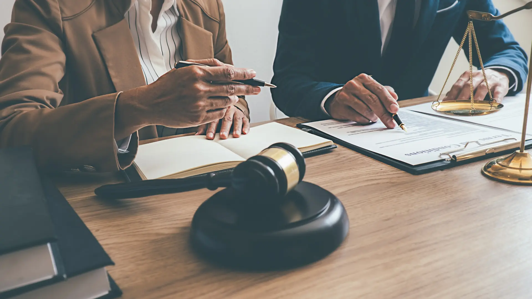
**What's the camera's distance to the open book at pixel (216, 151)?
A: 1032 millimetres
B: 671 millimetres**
B

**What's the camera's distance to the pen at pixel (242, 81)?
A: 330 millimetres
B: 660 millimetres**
B

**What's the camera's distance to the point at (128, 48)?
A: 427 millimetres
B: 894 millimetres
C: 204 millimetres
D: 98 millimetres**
B

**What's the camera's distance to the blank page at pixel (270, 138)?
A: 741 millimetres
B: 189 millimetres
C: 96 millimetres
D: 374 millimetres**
A

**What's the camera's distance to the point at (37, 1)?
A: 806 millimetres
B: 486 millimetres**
A

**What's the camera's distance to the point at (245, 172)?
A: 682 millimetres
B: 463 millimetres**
B

